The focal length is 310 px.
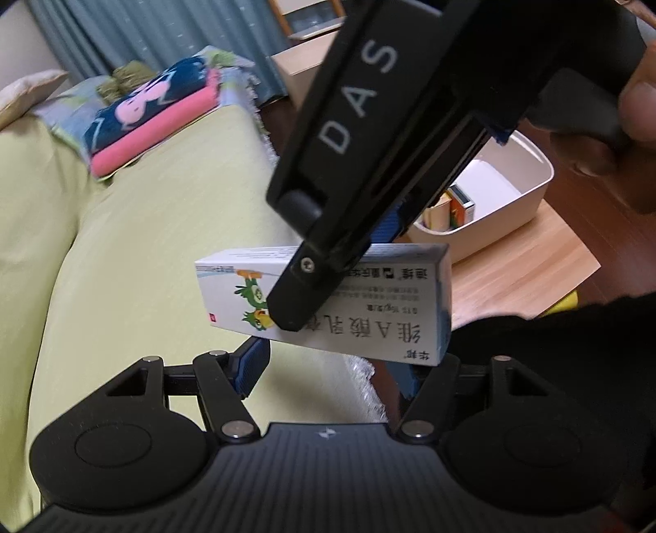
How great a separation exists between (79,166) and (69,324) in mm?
687

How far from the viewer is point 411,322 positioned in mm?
92

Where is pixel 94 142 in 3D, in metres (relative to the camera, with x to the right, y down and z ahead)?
(-0.803, -0.430, 0.749)

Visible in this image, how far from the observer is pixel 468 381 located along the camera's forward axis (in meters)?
0.09

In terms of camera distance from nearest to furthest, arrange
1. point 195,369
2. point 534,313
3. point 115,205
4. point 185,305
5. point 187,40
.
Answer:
point 195,369, point 185,305, point 534,313, point 115,205, point 187,40

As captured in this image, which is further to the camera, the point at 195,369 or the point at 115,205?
the point at 115,205

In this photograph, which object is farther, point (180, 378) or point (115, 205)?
point (115, 205)

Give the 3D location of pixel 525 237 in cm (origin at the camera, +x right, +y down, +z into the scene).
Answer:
(35.7, -5.6, 47.7)

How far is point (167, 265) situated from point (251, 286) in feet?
1.04

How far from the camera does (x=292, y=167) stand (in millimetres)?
61

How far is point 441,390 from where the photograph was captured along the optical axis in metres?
0.08

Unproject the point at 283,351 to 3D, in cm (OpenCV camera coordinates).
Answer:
(-4.3, 7.7, 27.3)

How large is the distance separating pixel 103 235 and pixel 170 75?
1.910ft

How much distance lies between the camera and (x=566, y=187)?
0.85 m

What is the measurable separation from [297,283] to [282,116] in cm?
177.3

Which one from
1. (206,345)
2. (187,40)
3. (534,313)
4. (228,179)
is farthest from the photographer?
(187,40)

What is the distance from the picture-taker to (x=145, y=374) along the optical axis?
0.08 meters

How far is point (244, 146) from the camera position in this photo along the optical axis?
22.91 inches

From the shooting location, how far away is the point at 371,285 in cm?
9.5

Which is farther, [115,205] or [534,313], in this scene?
[115,205]

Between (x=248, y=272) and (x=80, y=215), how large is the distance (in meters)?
1.00

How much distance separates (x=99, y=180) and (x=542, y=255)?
127.2 cm

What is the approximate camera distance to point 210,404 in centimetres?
7.0
